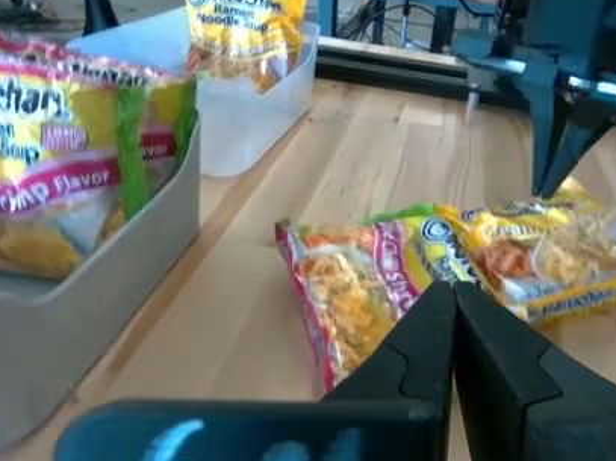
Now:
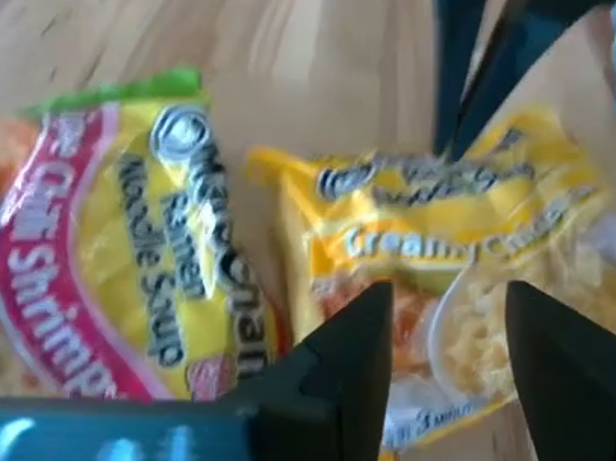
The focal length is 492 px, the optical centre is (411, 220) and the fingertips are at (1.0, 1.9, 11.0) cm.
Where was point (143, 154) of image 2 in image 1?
[420, 240]
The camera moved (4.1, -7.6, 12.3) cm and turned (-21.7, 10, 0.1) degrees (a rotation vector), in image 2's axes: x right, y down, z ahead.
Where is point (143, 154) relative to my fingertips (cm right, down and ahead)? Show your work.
In image 1: (420, 240)
Lens distortion: small
With the camera's turn undone = (420, 240) rotated by (21.7, -10, -0.1) degrees = (330, 46)
Parallax in x = 330 − 143 = 187 px
Pixels from centre = 330 − 411 = -81 px
Depth = (focal length × move right − pixels from centre × move ahead) / parallax = (492 × 4.1 − (-81) × 12.3) / 187 = (2017.2 − (-996.3)) / 187 = 3013.5 / 187 = 16.1 cm
Right of the camera = (x − centre x) × depth / focal length = (143 − 411) × 16.1 / 492 = -8.8 cm
Down from the camera = (y − centre y) × depth / focal length = (154 − 220) × 16.1 / 492 = -2.2 cm
From the fingertips = (right, down, depth) − fingertips = (-8.8, -2.2, 16.1) − (1.0, 1.9, 11.0) = (-9.8, -4.1, 5.1) cm
If I closed now, would that point be between the fingertips? no
